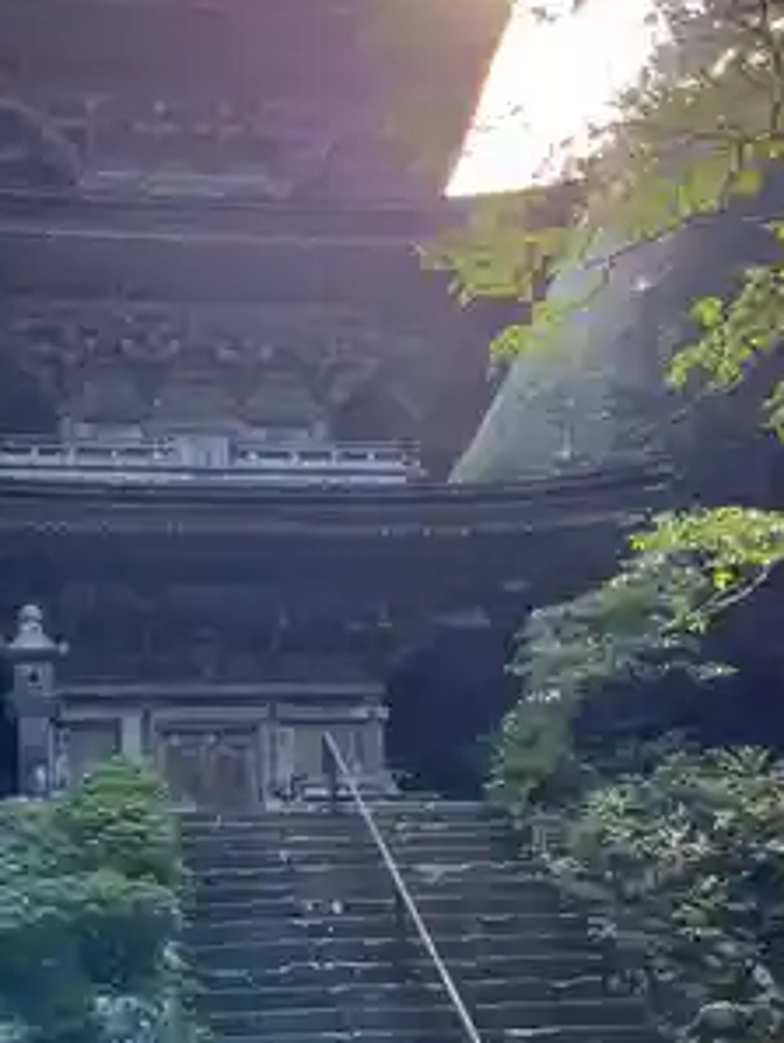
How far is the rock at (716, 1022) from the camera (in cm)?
973.4
